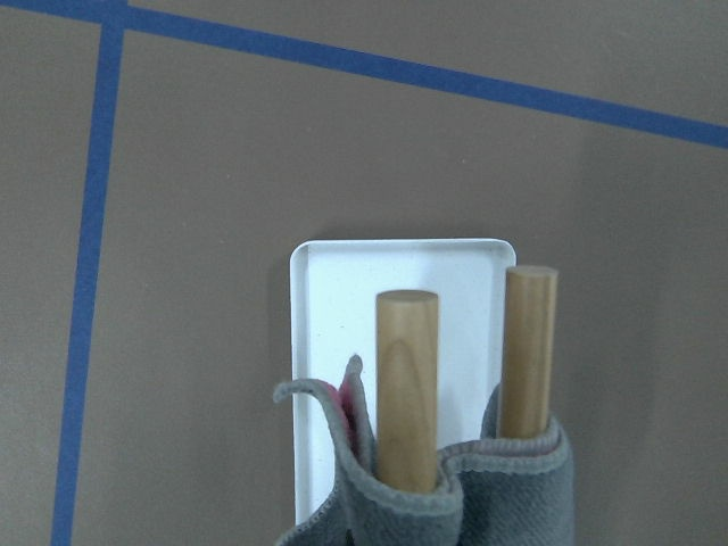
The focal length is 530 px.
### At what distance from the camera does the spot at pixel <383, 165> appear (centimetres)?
The depth is 25.1 centimetres.

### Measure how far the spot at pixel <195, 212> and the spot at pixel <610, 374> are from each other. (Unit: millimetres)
Just about 225 millimetres.

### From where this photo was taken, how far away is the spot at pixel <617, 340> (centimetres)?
27.3 centimetres or so.

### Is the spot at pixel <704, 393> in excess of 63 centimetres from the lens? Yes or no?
No

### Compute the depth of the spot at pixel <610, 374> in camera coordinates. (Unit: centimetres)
Roughly 27.5 centimetres.

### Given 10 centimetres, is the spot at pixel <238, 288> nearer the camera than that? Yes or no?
No

